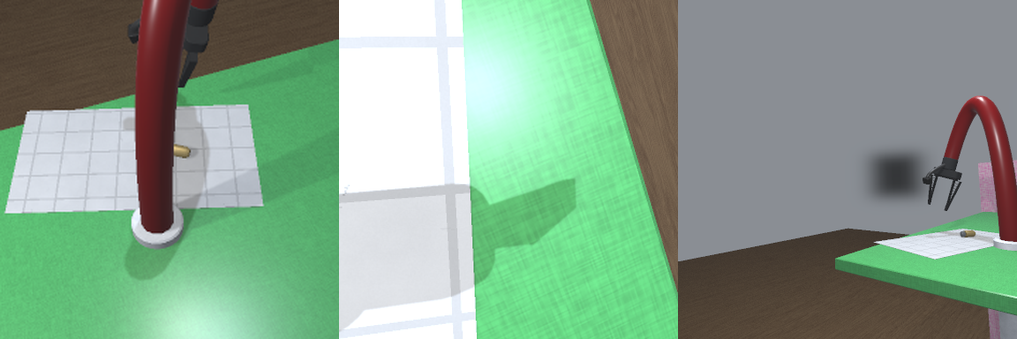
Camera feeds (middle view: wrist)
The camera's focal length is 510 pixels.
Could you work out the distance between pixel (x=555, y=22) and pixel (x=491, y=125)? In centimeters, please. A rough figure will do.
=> roughly 5 centimeters
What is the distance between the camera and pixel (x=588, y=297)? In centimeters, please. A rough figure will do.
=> The camera is 22 centimeters from pixel (x=588, y=297).
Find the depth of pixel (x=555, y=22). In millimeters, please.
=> Pixel (x=555, y=22) sits about 189 millimeters away.
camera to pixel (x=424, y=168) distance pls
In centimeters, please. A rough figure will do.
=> I'd say 19 centimeters.
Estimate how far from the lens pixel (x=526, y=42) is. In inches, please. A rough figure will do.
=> Roughly 7 inches.
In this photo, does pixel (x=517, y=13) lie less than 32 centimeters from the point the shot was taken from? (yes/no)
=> yes
